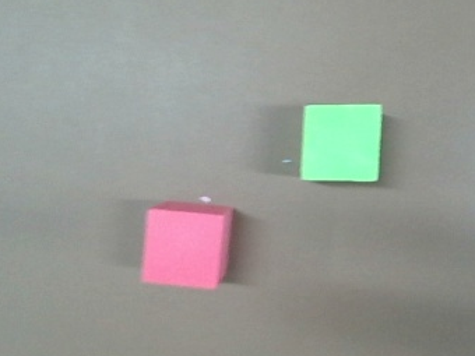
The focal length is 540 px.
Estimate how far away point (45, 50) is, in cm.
47.6
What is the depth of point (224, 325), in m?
0.494
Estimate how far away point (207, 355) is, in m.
0.496
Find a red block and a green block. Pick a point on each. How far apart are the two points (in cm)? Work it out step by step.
Red block: pixel (187, 233), depth ≈ 43.1 cm
Green block: pixel (342, 134), depth ≈ 42.4 cm
Offset across the image ≈ 14.6 cm
Depth offset = 43.1 - 42.4 = 0.7 cm
Total distance = sqrt(offset across the image^2 + depth offset^2) = sqrt(14.6^2 + 0.7^2) = 14.6 cm
